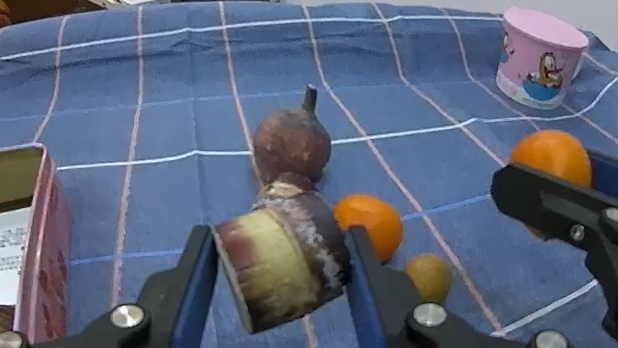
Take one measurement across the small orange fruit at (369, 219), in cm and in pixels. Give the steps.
Real size ≈ 3.8 cm
Opposite edges: (343, 198), (399, 244)
Apparent size = √((399 - 343)² + (244 - 198)²) = 72 px
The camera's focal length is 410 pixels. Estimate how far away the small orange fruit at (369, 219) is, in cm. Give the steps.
Depth = focal length × real size / apparent size = 410 × 3.8 / 72 = 21.6 cm
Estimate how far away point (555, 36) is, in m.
0.35
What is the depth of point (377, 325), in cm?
7.7
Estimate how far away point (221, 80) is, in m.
0.39
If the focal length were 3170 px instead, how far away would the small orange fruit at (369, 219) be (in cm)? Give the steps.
Depth = focal length × real size / apparent size = 3170 × 3.8 / 72 = 167.3 cm
